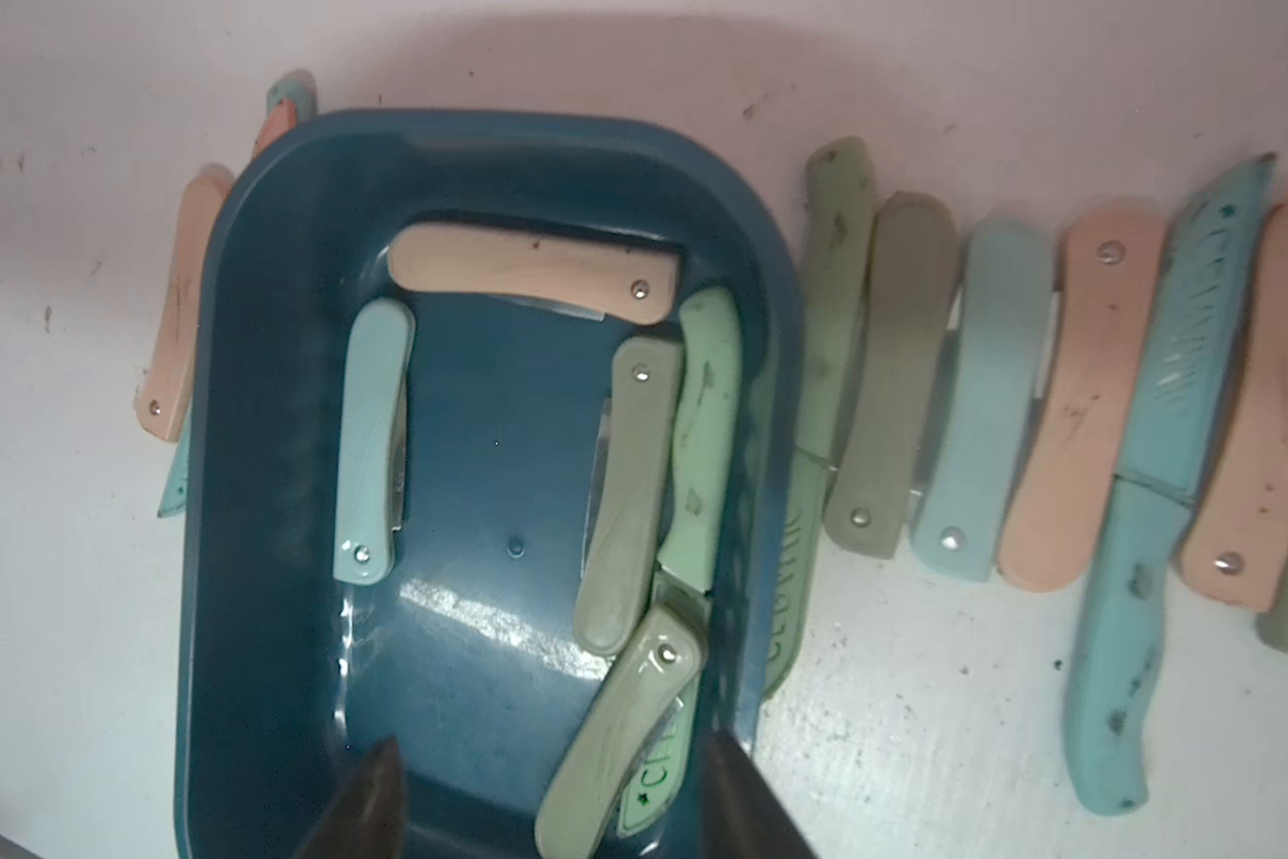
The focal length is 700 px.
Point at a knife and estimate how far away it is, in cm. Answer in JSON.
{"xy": [1201, 293], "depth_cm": 18.7}
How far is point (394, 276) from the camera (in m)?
0.247
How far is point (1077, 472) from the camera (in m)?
0.194
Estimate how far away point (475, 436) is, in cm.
24.9
